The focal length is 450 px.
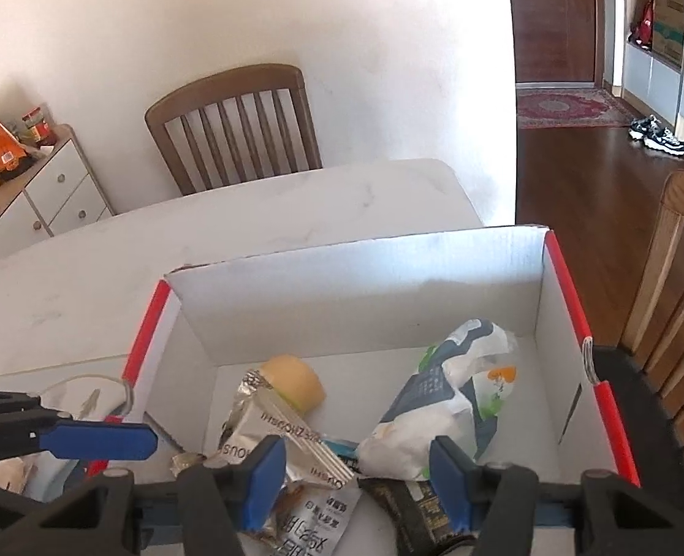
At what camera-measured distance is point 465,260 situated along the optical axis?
0.978ft

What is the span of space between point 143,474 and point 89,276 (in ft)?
1.324

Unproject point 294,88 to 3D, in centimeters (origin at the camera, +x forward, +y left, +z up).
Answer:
(107.4, 12.0, 47.7)

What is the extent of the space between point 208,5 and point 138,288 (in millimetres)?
859

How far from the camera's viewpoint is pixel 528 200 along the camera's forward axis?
1.742 m

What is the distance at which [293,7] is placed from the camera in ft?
3.297

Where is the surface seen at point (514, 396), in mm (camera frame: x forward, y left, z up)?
(306, -125, -84)

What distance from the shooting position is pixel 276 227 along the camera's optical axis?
0.534 meters

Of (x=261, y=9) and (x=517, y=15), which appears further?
(x=517, y=15)

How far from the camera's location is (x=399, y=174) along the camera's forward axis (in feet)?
1.860

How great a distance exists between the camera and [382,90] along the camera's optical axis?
1.159 metres

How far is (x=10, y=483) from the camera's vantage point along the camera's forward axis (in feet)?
1.008

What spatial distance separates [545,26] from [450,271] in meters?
2.810

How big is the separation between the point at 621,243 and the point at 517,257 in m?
1.490

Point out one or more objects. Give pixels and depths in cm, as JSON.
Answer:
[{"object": "box", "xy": [584, 370], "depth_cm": 20.9}, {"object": "dark packet", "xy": [424, 515], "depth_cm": 23.1}, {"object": "yellow toy", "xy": [300, 389], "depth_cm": 30.6}, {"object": "side cabinet", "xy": [14, 190], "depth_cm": 96.4}, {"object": "silver snack packet", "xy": [290, 422], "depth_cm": 27.3}, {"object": "white marble table", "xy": [246, 226], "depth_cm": 55.0}]

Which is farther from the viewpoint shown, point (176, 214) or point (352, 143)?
point (352, 143)

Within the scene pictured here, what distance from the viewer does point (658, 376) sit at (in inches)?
23.61

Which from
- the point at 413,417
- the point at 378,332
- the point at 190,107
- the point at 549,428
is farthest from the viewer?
the point at 190,107
